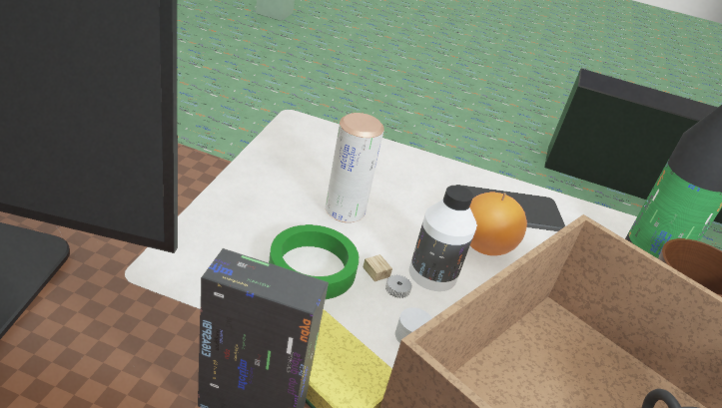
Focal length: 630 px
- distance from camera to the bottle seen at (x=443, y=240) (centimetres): 68.3
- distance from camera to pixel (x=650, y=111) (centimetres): 216.7
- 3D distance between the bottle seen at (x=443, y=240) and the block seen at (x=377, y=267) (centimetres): 8.5
